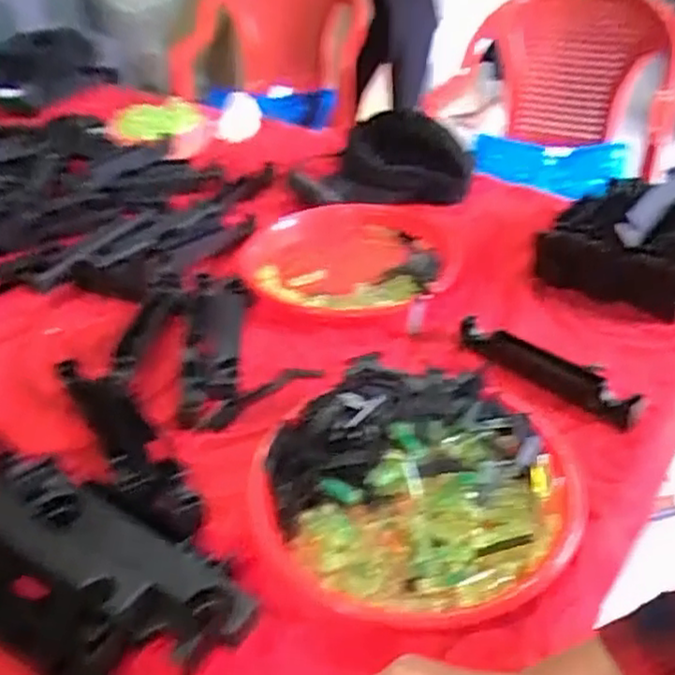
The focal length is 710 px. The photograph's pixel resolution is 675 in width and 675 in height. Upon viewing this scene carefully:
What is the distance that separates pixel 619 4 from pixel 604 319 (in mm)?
1424

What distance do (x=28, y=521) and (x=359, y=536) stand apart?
24.6 centimetres

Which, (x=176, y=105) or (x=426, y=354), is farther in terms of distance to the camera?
(x=176, y=105)

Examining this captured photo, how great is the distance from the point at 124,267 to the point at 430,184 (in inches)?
17.53

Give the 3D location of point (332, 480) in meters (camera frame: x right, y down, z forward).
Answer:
(-0.004, 0.113, 0.555)

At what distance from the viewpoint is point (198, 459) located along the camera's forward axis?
2.015 ft

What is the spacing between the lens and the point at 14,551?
0.51 m

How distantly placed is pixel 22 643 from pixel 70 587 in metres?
0.05

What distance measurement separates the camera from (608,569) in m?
0.56

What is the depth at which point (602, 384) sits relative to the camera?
0.65 m

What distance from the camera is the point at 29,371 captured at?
2.363 feet

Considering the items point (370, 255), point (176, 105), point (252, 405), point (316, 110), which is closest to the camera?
point (252, 405)

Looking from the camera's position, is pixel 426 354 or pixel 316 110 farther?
pixel 316 110

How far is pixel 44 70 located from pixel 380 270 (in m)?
0.91

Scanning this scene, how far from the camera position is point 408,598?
48.5 cm

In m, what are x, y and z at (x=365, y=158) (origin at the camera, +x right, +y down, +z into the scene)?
(0.040, -0.253, 1.005)

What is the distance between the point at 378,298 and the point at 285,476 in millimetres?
288

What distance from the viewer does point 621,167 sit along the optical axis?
5.558 feet

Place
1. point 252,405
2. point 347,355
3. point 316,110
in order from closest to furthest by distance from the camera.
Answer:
point 252,405 < point 347,355 < point 316,110

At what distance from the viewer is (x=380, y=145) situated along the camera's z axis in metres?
0.99

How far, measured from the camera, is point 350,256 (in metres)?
0.90

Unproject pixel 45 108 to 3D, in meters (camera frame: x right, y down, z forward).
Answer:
(-0.536, -0.421, 1.318)

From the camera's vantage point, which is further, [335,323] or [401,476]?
[335,323]
